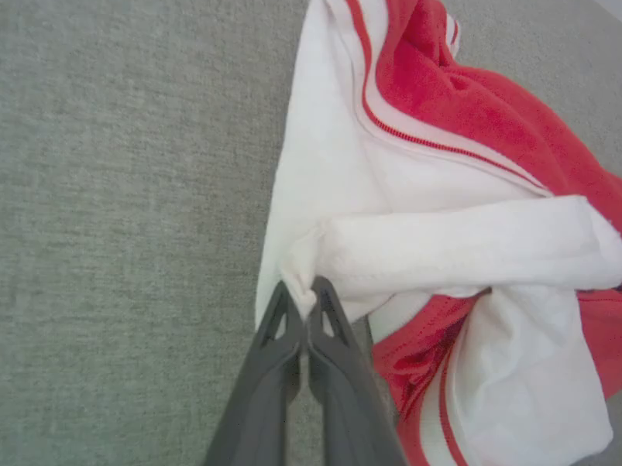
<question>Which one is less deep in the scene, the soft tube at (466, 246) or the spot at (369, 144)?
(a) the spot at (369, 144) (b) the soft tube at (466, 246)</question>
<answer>b</answer>
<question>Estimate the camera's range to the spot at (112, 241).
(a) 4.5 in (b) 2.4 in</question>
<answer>a</answer>
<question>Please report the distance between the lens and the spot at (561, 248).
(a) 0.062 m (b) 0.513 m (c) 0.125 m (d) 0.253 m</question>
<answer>c</answer>
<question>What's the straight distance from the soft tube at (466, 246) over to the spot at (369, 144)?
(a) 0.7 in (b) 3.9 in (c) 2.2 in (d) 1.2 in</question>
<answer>c</answer>
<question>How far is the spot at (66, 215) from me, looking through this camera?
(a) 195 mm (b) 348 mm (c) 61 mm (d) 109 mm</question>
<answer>d</answer>
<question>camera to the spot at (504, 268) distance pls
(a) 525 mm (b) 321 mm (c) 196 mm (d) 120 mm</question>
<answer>d</answer>
